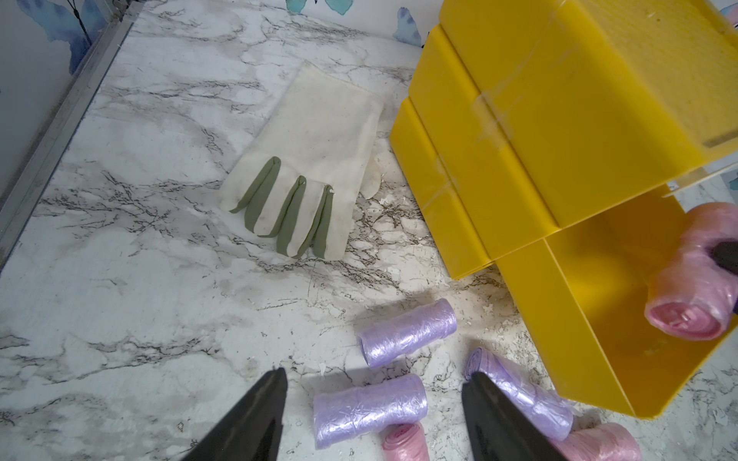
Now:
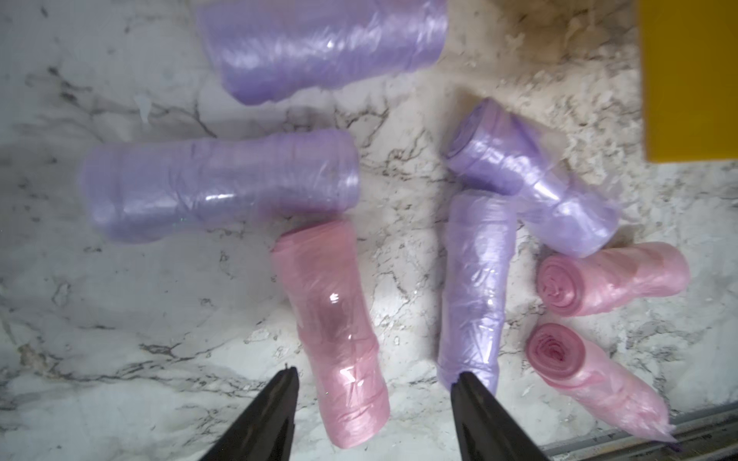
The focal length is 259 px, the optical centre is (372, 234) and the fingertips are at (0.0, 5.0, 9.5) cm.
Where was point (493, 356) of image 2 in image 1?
out of view
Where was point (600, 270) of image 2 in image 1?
[575, 449]
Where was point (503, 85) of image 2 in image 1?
[487, 331]
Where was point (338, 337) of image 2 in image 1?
out of view
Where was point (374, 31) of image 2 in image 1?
[428, 330]
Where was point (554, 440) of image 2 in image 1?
out of view
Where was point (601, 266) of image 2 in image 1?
[575, 447]
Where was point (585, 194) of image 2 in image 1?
[546, 400]
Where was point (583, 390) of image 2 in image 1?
out of view
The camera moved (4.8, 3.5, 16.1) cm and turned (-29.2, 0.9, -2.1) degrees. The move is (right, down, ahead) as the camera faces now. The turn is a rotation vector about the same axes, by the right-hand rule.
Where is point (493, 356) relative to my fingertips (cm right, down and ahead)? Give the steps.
In image 1: out of view, so can't triangulate
Depth ~ 14.4 cm
Right of the camera ~ 6.7 cm
Down from the camera ~ 6.3 cm
Offset = (right, down, depth) - fingertips = (6.7, 6.3, 14.4) - (0.0, 5.0, 9.5) = (6.7, 1.3, 4.9) cm
If I closed now, would that point be between the fingertips? no
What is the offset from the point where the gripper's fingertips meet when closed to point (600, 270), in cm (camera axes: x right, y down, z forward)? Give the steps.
In image 1: (575, 449)
Lens distortion: small, but non-square pixels can throw off triangulation
Depth ~ 16.0 cm
Right of the camera ~ 14.1 cm
Down from the camera ~ 2.0 cm
Offset = (right, down, depth) - fingertips = (14.1, 2.0, 16.0) - (0.0, 5.0, 9.5) = (14.1, -3.0, 6.5) cm
If I closed now, would that point be between the fingertips? no
